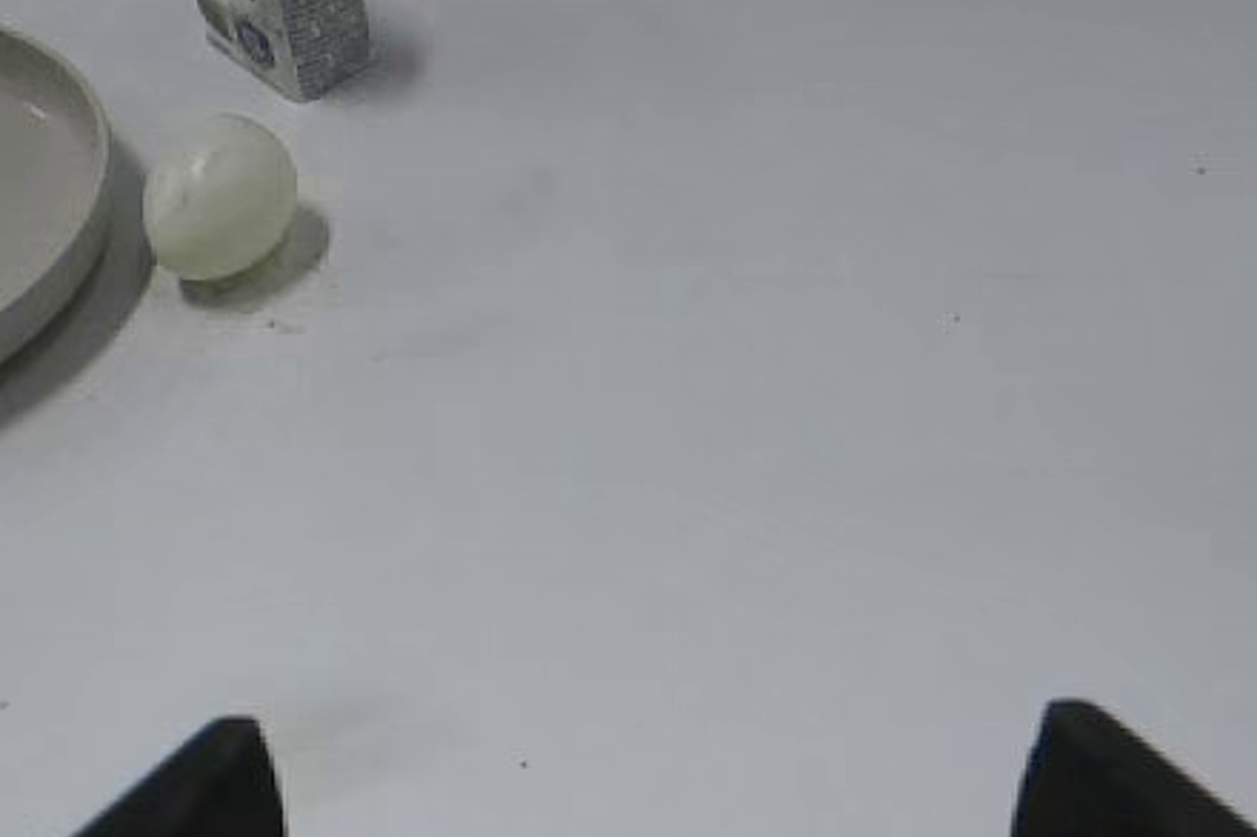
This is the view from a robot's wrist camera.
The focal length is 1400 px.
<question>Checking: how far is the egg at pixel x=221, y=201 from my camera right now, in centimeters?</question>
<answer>About 45.1 cm</answer>
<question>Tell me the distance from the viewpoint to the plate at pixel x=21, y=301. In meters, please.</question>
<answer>About 0.444 m</answer>
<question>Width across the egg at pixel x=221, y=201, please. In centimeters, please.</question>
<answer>About 4.8 cm</answer>
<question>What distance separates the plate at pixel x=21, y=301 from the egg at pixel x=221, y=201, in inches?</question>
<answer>About 2.7 in</answer>
